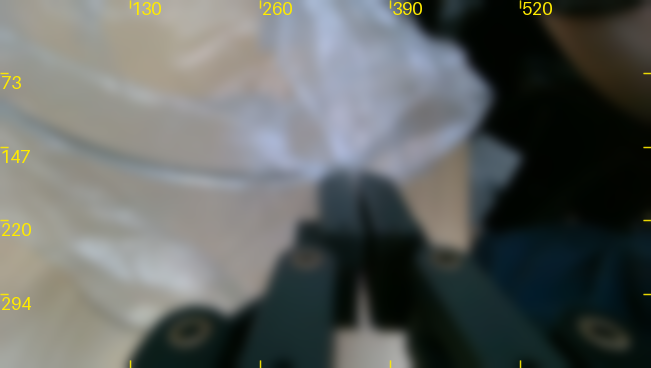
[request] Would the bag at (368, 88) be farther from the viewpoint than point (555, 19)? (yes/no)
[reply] no
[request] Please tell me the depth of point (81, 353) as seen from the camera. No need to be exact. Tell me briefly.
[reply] About 18cm from the camera.
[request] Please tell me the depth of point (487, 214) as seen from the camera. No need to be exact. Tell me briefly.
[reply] About 57cm.
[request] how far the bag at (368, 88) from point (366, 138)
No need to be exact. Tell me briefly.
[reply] That's roughly 3cm.
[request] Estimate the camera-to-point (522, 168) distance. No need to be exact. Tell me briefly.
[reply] It's 48cm away.
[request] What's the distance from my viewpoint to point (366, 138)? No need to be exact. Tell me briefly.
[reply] 16cm, roughly.
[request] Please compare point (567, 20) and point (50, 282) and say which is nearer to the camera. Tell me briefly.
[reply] Going with point (50, 282).
